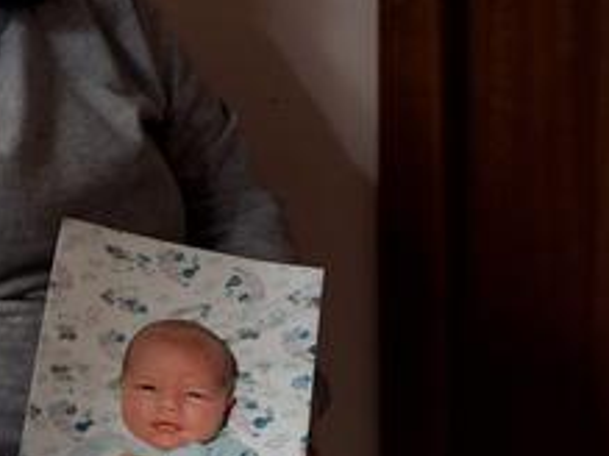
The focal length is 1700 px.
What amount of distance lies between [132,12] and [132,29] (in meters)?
0.02

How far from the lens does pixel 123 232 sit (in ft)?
3.82

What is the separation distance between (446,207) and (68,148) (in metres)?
0.52

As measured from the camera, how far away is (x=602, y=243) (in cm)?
169

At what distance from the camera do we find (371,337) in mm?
1646

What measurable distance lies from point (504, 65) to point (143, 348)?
67 cm

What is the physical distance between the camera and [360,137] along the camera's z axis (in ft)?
5.29

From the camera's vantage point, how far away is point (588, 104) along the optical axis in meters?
1.66

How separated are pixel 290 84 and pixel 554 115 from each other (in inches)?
10.5

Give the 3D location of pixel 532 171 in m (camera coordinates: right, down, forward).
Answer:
(0.22, -0.06, 1.67)

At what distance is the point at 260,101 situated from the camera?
1.60 meters

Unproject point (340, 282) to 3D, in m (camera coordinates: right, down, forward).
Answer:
(0.03, 0.05, 1.63)

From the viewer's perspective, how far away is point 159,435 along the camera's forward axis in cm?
107

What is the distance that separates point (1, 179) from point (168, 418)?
0.21 metres

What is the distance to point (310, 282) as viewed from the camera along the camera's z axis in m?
1.11

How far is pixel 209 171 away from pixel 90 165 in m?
0.17

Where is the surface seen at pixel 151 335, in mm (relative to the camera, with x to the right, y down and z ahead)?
(-98, 69, 1091)

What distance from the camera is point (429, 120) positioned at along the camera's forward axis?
1589mm
